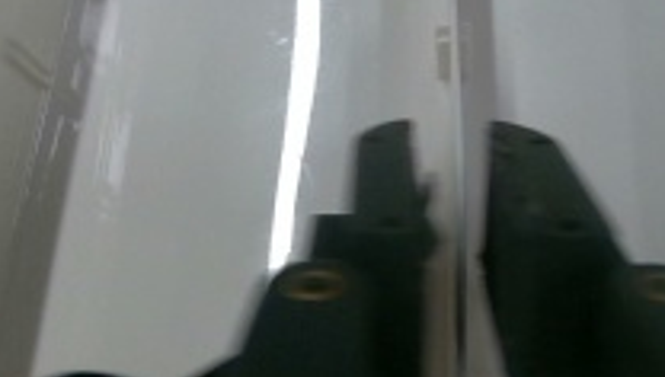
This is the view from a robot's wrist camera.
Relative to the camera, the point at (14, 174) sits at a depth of twenty centimetres.
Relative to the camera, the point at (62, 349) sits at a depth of nineteen centimetres.
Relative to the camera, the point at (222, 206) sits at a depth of twenty centimetres.
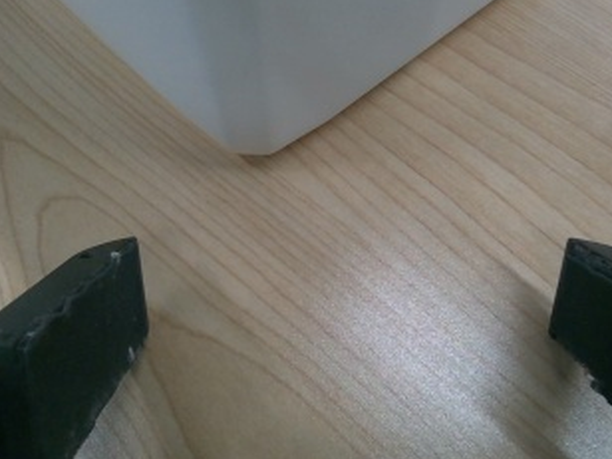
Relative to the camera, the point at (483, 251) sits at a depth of eleven centimetres.
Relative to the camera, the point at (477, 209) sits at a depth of eleven centimetres.
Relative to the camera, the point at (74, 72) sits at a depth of fourteen centimetres.
